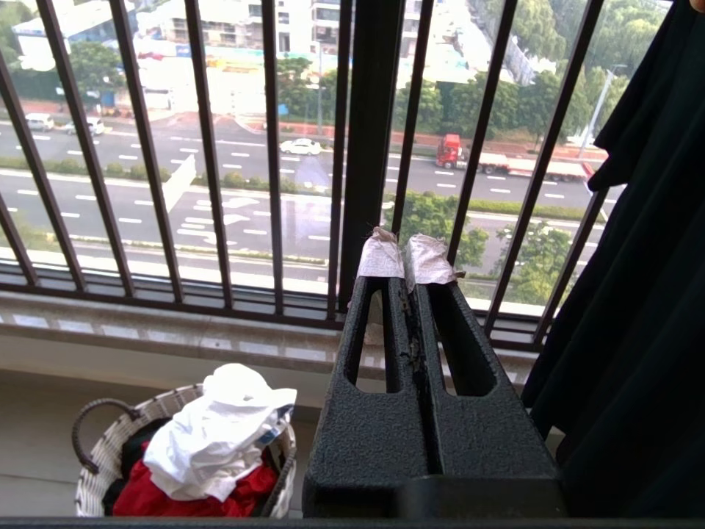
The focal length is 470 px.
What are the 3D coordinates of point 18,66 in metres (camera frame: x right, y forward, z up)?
(-0.629, 0.914, 0.373)

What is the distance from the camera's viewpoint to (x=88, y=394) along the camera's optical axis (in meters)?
1.40

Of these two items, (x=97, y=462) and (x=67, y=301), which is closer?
(x=97, y=462)

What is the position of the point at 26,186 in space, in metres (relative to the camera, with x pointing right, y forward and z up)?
(-0.747, 1.108, 0.177)

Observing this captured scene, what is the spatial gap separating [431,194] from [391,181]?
0.302 feet

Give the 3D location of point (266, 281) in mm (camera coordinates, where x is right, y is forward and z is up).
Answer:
(-219, 1219, -42)

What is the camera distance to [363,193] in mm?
1009

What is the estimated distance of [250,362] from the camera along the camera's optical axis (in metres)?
1.23

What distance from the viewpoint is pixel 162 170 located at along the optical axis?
1021 millimetres

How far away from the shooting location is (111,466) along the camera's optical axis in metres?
0.93

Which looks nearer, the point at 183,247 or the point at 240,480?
the point at 240,480

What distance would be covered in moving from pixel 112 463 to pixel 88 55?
76.8 cm

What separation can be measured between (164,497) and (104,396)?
0.68m

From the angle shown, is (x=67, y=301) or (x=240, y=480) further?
(x=67, y=301)

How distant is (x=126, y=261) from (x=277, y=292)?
385 millimetres

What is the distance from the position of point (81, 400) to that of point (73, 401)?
21 millimetres

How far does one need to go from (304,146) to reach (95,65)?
0.41 m

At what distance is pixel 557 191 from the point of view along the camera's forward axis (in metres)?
0.90

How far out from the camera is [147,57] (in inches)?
34.42

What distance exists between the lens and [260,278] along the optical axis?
1.21m

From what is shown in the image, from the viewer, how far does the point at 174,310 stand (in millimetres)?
1235
